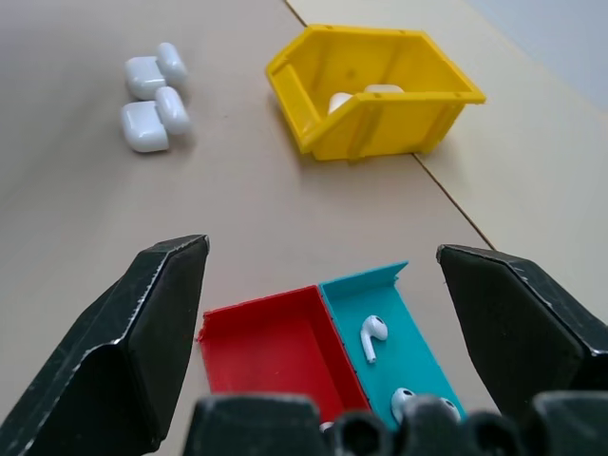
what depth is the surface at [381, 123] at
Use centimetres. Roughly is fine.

32 centimetres

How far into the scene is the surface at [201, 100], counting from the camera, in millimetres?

359 millimetres

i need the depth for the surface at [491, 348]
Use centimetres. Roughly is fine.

8 centimetres

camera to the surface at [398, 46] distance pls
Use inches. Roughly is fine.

15 inches

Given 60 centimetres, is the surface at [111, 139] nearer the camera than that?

yes

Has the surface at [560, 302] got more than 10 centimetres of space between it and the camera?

no

